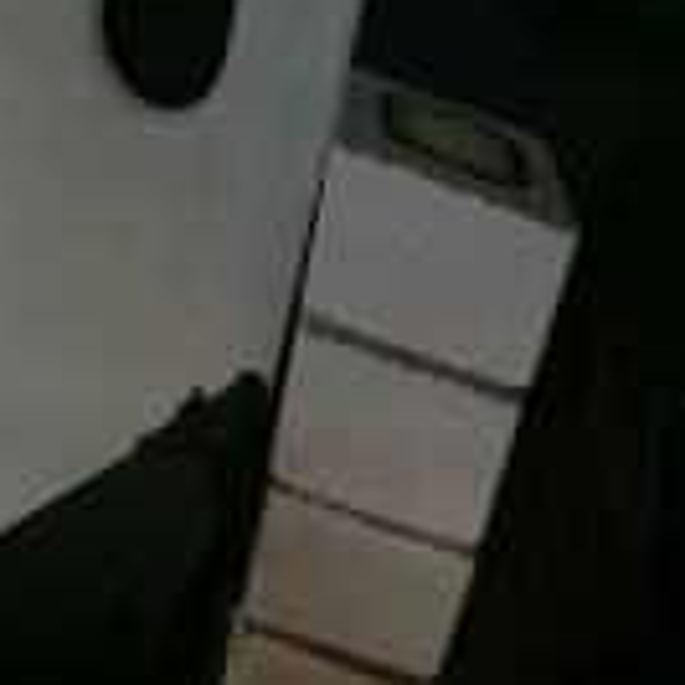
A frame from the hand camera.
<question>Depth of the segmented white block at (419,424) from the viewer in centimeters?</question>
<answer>11.5 cm</answer>
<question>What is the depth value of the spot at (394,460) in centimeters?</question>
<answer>11.8 cm</answer>
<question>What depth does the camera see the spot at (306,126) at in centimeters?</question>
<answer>13.9 cm</answer>
